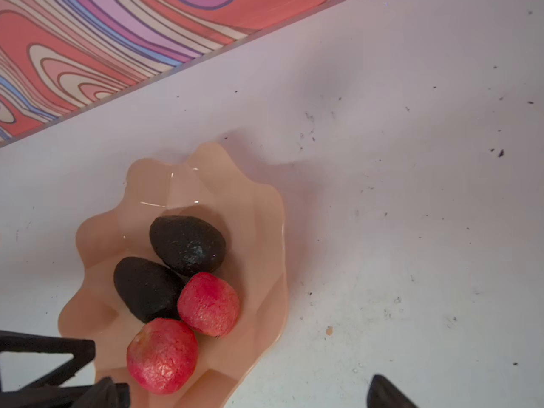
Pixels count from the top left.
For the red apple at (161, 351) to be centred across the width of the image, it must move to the right.
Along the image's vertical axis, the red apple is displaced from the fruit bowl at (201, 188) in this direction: down.
